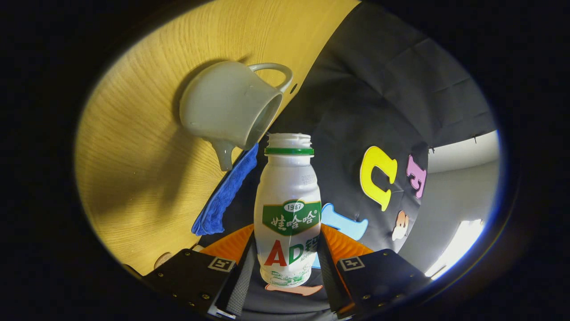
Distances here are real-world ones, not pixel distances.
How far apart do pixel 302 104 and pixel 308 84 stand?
0.401ft

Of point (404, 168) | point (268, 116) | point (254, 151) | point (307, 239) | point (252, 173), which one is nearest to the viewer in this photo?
point (307, 239)

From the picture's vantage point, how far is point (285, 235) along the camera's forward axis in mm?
88

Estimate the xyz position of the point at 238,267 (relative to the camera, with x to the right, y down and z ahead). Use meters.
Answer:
(-0.029, 0.072, 0.061)

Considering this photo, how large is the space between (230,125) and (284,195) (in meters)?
0.061

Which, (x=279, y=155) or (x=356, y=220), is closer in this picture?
(x=279, y=155)

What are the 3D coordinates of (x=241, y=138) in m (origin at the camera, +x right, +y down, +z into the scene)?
(-0.027, -0.017, 0.083)

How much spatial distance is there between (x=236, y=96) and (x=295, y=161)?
6.2 centimetres

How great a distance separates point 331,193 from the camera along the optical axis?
532 mm

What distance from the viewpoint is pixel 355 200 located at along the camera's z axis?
0.542 m

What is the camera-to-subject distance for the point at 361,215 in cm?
53.6

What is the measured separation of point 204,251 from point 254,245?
4.3 centimetres

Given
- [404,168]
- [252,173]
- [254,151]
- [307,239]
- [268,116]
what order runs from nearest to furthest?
[307,239]
[268,116]
[254,151]
[252,173]
[404,168]

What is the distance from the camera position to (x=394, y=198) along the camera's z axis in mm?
617

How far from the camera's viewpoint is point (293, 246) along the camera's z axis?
0.294 feet

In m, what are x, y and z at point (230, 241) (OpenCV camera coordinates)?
(-0.045, 0.071, 0.093)

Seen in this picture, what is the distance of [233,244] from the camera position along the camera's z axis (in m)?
0.088

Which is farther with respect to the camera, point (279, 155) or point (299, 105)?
point (299, 105)

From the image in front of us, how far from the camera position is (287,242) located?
0.088 metres

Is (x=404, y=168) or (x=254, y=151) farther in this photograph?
(x=404, y=168)

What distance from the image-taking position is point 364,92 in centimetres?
56.4

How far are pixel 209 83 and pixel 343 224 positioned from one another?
62.8 centimetres

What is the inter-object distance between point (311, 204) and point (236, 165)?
30.7 cm
